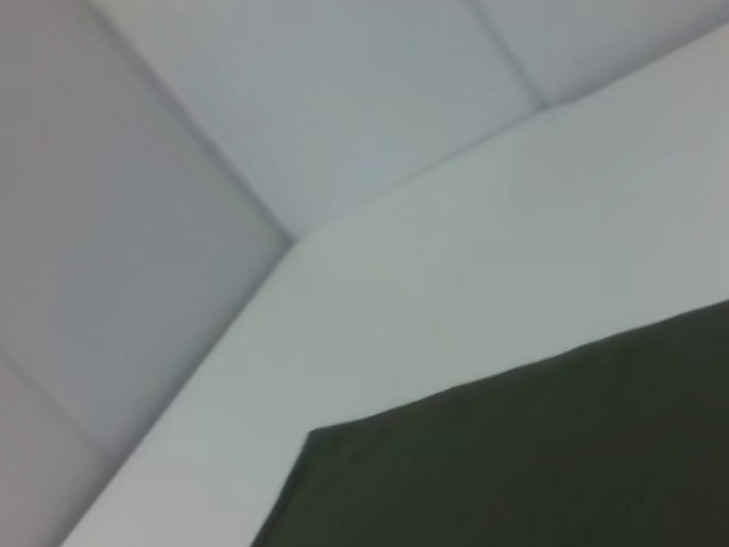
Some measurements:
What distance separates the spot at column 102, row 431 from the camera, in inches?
about 40.4 in
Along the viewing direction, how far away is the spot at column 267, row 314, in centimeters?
about 110.7 cm
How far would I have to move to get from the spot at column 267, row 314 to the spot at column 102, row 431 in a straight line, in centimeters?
about 21.2 cm
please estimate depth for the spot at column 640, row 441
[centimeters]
about 48.8 cm
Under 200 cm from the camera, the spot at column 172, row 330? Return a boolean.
true
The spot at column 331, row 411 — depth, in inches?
about 30.6 in
